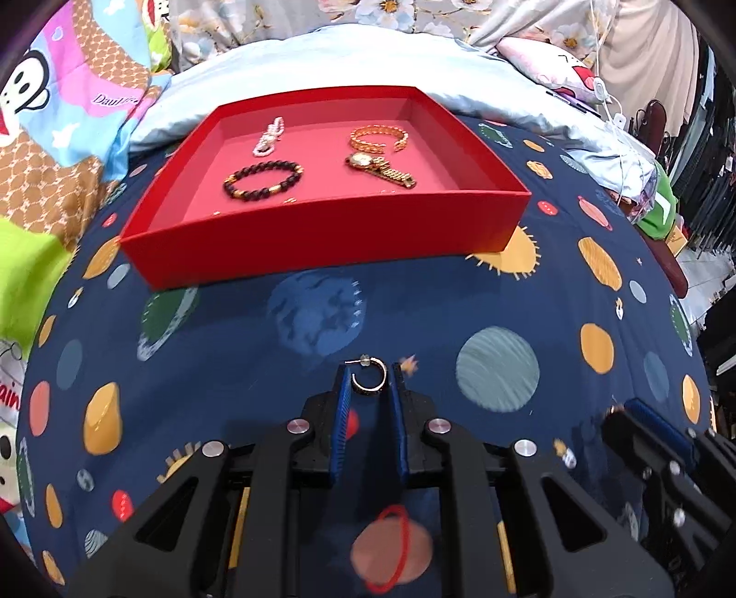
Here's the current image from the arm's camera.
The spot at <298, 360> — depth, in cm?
13.3
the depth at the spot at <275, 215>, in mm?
123
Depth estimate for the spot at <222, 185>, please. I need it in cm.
21.5
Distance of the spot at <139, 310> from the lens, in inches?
5.7
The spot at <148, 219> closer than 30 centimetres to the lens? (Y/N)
Y
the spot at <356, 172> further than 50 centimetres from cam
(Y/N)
N
